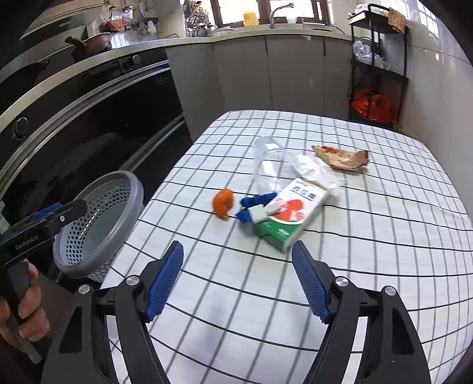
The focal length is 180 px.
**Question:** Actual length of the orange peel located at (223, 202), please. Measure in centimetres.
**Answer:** close to 4.5 cm

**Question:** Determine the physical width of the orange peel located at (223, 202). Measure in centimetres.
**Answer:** roughly 3.0 cm

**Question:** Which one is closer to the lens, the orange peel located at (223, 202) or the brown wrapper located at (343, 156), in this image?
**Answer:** Should be the orange peel.

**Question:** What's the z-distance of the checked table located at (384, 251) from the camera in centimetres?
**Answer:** About 17.5 cm from the camera.

